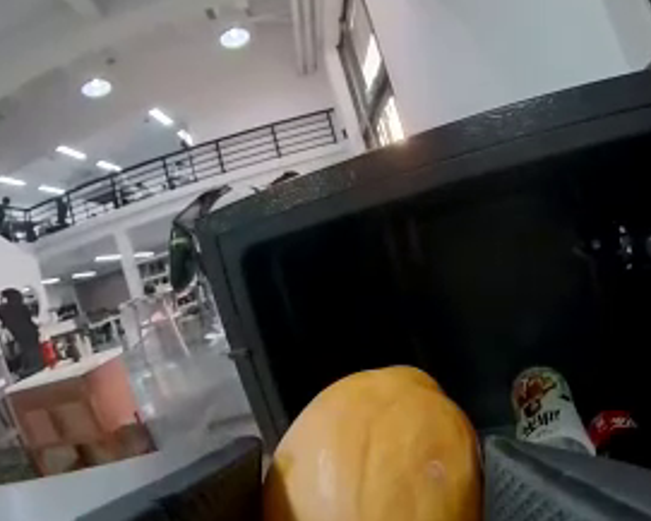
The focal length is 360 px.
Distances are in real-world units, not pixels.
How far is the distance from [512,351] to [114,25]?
277.5 centimetres

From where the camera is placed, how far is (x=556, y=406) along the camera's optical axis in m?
0.357

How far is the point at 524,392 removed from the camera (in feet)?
1.385

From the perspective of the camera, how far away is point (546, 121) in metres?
0.178

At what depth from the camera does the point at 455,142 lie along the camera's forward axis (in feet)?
0.668

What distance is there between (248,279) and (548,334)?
16.87 inches

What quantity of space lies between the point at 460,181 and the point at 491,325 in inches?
14.28

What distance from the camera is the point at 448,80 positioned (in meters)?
2.230

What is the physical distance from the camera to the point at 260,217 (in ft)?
0.896

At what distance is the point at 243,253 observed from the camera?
0.286 meters

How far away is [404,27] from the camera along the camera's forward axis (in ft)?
8.802

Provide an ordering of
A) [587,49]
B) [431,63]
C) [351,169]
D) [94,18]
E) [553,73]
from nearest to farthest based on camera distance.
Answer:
1. [351,169]
2. [587,49]
3. [553,73]
4. [94,18]
5. [431,63]

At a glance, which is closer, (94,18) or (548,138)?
(548,138)

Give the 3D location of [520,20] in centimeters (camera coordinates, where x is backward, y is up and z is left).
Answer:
(-130.4, 108.1, -84.1)

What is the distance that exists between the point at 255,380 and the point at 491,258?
367 millimetres

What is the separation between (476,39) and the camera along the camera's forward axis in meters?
1.716

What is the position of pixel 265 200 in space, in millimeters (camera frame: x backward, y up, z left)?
(-269, 45, 45)

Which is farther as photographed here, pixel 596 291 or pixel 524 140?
pixel 596 291

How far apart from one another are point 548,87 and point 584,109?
1514 mm

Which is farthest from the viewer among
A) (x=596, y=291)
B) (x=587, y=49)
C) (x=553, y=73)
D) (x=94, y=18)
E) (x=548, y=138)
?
(x=94, y=18)

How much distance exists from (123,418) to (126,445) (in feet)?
0.518

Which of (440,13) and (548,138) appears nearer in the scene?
(548,138)

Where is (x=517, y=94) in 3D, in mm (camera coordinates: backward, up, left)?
(-1519, 811, -915)
